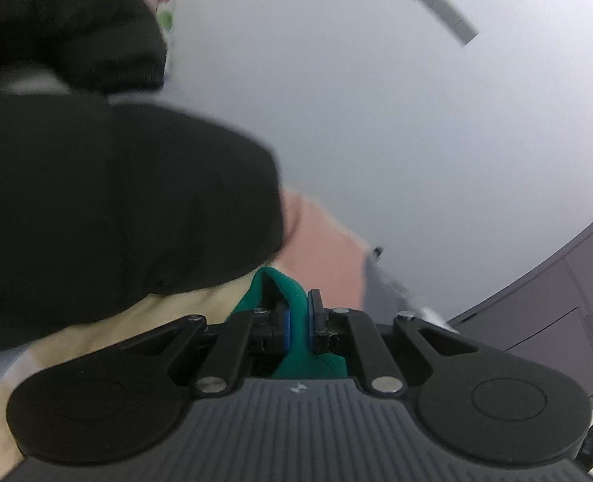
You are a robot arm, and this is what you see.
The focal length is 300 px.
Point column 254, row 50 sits one hundred six centimetres from the camera.
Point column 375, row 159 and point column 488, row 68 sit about sixty-four centimetres from each other.
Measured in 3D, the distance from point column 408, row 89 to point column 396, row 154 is twenty-eight centimetres.
